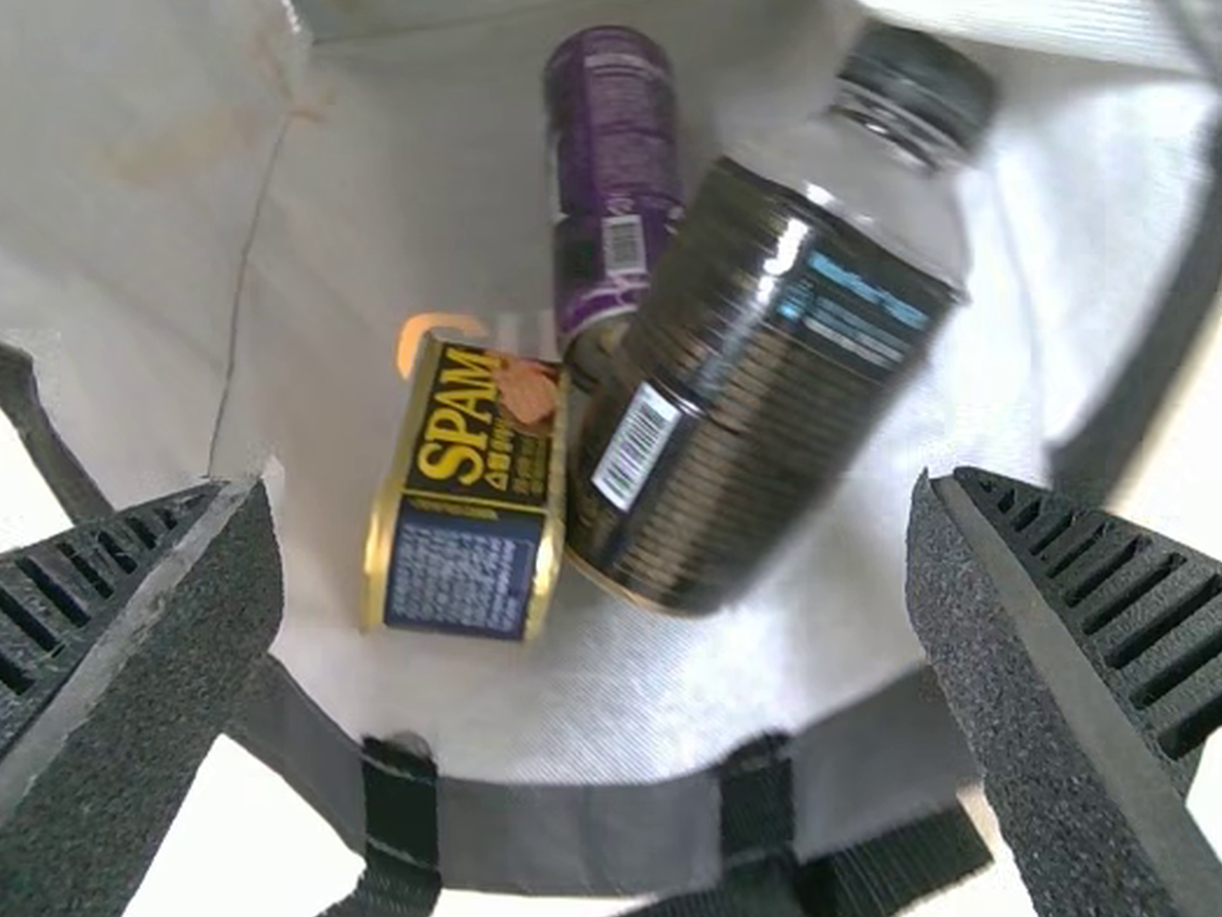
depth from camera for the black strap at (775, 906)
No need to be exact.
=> About 0.24 metres.
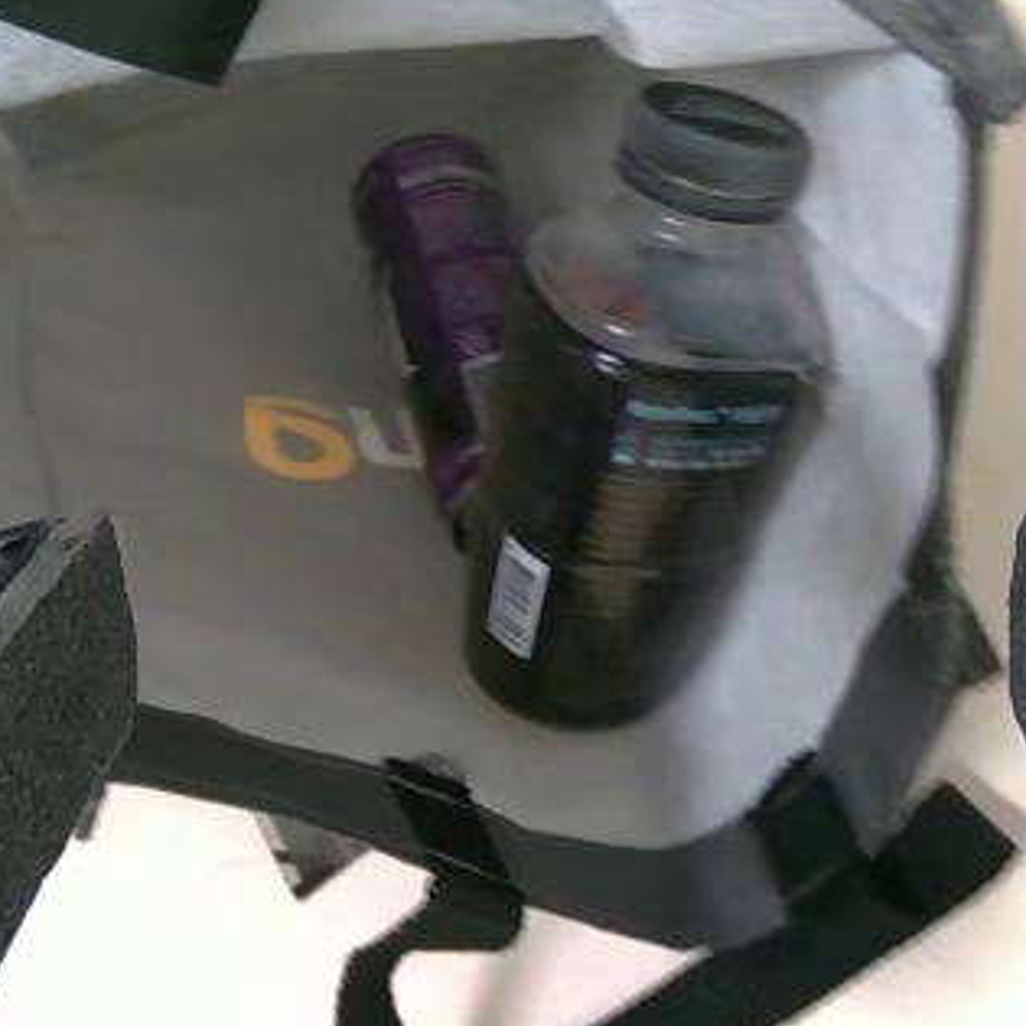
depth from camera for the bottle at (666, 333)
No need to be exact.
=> About 0.29 metres.
